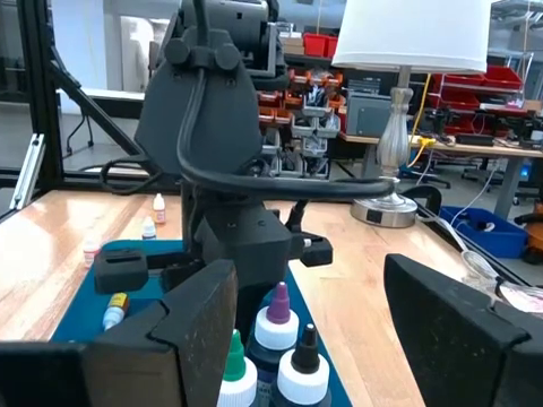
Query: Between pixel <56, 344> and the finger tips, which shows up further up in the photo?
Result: In the photo, the finger tips appear further up.
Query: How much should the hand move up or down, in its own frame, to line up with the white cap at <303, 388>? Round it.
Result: The TCP, moving up or down in the end effector's frame to center on the white cap at <303, 388>, needs to go 10 cm down.
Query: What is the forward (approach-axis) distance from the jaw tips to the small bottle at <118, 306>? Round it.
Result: Estimated 20 cm.
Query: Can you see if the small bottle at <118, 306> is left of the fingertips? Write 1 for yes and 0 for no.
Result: 1
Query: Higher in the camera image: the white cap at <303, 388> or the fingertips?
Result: The fingertips are higher in the camera image.
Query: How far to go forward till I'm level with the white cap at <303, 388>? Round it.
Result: Roughly 5 cm.
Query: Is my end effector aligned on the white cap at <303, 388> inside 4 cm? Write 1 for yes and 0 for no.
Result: 0
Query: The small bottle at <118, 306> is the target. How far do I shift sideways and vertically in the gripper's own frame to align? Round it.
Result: Move the gripper 16 cm left and 16 cm down.
